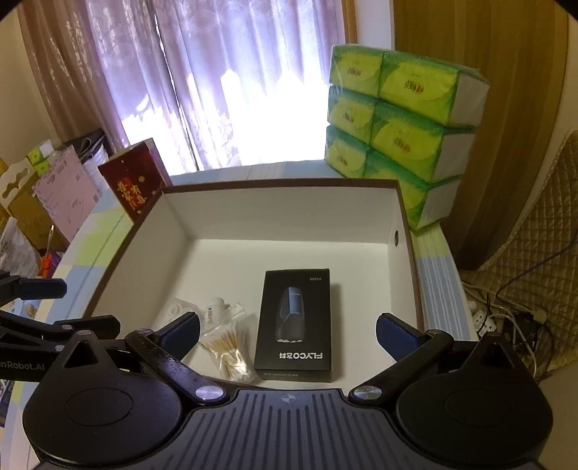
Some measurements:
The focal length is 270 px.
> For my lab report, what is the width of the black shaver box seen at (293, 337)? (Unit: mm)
Maybe 78 millimetres.
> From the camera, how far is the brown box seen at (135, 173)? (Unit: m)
Its depth is about 0.413 metres.
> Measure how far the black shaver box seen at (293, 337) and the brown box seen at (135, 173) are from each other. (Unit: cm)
That's roughly 38.6 centimetres.
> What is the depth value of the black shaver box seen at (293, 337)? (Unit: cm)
Roughly 27.1 centimetres.
